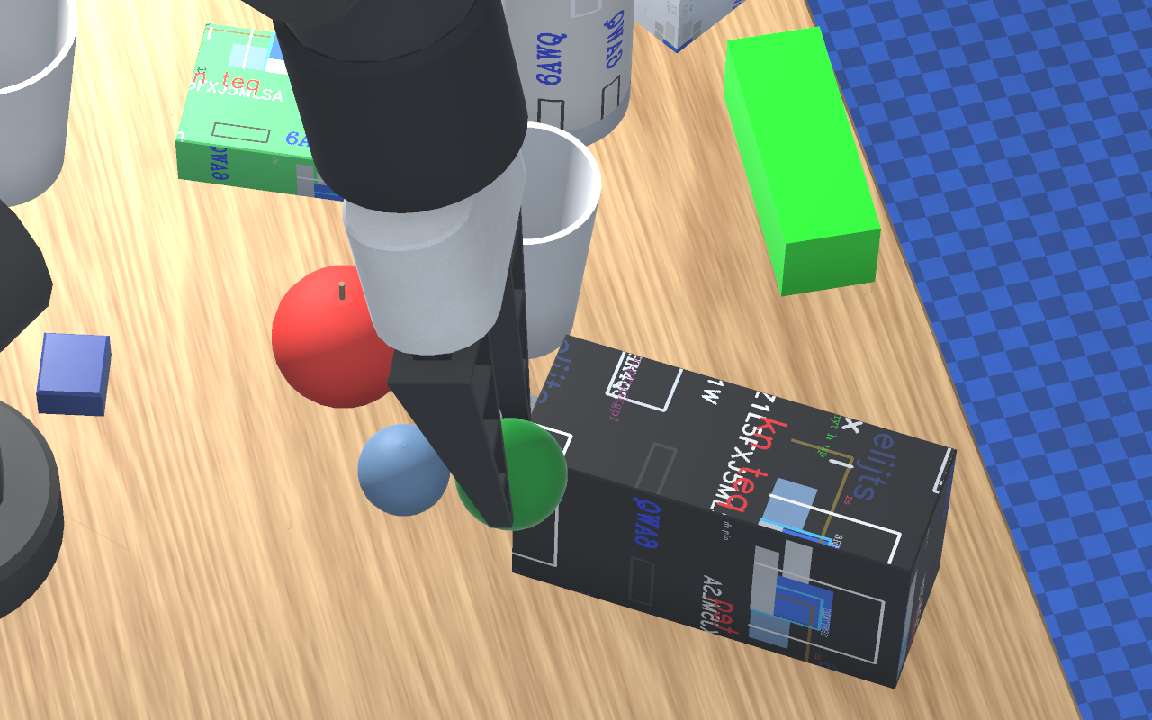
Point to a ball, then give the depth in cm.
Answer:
(401,471), 206.0 cm

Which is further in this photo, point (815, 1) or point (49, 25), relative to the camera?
point (815, 1)

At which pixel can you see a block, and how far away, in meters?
[74,374], 2.109 meters

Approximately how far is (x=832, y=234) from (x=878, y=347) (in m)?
0.056

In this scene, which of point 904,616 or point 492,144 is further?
point 904,616

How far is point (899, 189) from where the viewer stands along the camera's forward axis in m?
3.387

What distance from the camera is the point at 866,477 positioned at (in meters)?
1.995

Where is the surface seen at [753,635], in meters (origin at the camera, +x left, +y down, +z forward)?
(-0.075, 0.117, 2.048)

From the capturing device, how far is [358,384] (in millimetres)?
2087

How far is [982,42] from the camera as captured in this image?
346.5 centimetres

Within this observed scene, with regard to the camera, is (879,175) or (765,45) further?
(879,175)

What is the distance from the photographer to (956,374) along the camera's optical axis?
3296 mm

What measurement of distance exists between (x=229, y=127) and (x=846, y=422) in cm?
34.0

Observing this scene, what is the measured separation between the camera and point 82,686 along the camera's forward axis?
2.038 meters

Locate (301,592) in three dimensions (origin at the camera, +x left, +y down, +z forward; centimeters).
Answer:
(11.8, 9.9, 206.7)

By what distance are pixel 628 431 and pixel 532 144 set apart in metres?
0.159

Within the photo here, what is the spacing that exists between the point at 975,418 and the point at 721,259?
1125 mm

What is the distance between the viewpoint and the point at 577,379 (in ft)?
6.631

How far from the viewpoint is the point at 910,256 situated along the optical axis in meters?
3.354
